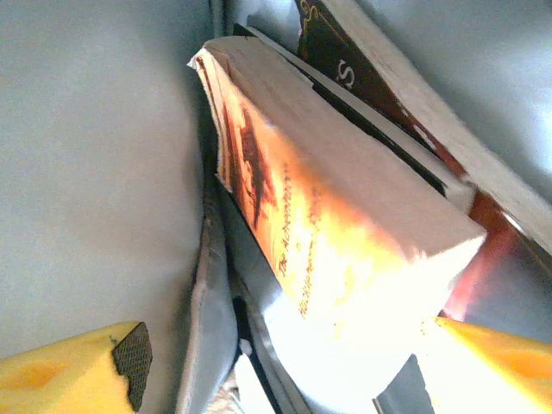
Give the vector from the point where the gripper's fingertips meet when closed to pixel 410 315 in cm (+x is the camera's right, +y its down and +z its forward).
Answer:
(3.9, -0.3, 0.8)

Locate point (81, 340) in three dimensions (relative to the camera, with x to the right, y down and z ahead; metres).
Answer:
(-0.046, 0.031, 0.078)

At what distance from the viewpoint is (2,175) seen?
0.131 m

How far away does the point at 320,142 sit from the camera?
12.0 cm

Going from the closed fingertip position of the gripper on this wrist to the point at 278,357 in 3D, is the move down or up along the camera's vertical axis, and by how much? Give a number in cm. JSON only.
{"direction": "down", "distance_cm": 8.0}

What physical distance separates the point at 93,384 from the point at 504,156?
0.411ft

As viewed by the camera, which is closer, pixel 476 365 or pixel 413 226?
pixel 476 365

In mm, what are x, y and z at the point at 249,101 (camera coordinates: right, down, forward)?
(-12, -43, 136)

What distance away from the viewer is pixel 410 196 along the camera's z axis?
10.3 centimetres

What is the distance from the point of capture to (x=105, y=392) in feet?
0.236

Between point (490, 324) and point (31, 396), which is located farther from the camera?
point (490, 324)

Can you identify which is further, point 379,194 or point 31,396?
point 379,194

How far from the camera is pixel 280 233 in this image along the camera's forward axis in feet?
0.484

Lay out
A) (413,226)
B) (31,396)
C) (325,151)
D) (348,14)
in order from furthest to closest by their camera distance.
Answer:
(348,14) → (325,151) → (413,226) → (31,396)

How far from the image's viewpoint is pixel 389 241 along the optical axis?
0.093 metres

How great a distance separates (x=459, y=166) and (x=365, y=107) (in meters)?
0.042

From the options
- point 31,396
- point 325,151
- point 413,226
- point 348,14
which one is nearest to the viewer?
point 31,396

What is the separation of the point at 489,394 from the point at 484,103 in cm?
8.5

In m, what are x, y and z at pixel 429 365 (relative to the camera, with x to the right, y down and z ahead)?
(0.039, 0.041, 0.087)

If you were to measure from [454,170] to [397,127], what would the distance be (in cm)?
2.6

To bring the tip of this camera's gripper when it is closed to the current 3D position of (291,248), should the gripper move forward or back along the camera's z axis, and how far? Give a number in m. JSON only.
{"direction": "forward", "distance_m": 0.049}

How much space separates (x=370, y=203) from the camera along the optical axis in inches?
3.98

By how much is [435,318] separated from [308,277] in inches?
2.34

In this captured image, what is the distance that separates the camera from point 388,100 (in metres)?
0.125

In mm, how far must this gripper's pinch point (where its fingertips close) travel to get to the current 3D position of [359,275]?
31

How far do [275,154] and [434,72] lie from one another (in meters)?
0.064

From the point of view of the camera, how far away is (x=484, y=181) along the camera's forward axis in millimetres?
103
